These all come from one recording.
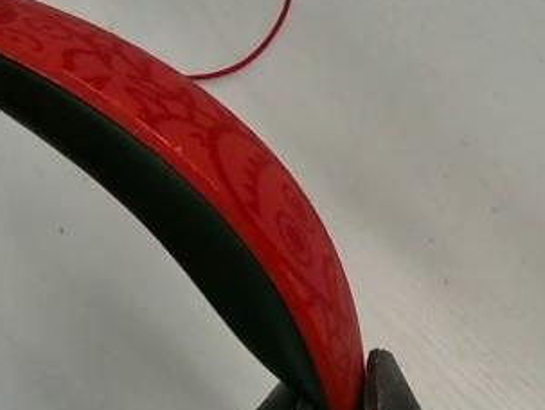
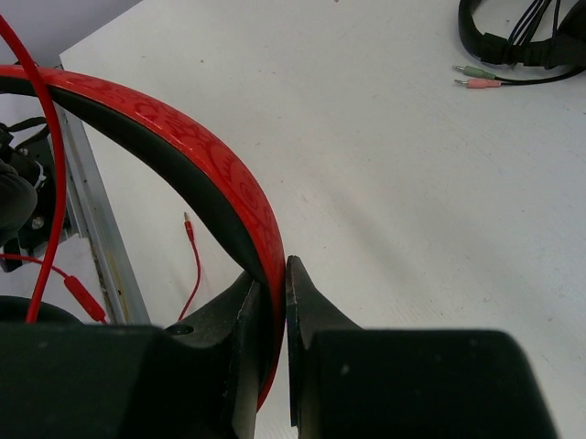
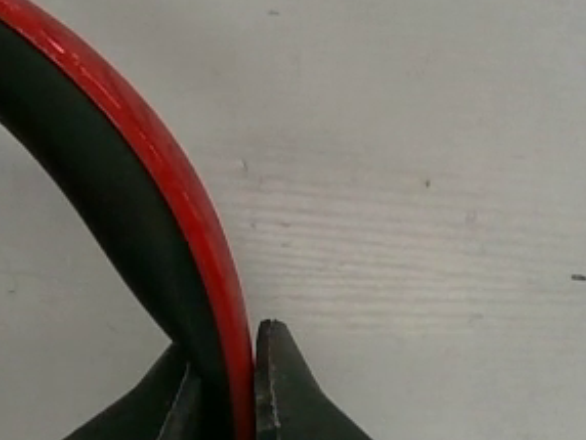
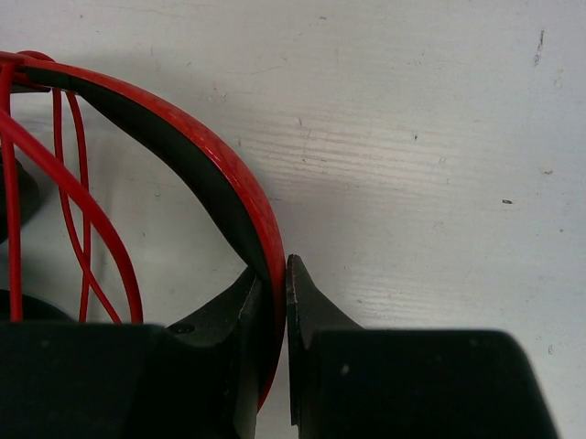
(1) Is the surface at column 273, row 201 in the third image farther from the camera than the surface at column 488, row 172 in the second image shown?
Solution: no
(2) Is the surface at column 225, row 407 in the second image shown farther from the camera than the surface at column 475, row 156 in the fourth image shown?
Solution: no
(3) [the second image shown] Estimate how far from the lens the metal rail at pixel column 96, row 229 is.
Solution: around 45.6 centimeters
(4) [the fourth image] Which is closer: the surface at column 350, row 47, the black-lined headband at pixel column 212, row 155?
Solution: the black-lined headband at pixel column 212, row 155
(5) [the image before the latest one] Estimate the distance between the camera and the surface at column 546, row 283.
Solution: around 23.3 centimeters
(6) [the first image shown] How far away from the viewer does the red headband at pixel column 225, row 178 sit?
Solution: around 10.7 centimeters
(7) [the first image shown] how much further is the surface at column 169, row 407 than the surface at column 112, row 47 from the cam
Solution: around 24.0 centimeters
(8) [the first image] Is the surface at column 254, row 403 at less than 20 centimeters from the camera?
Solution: no
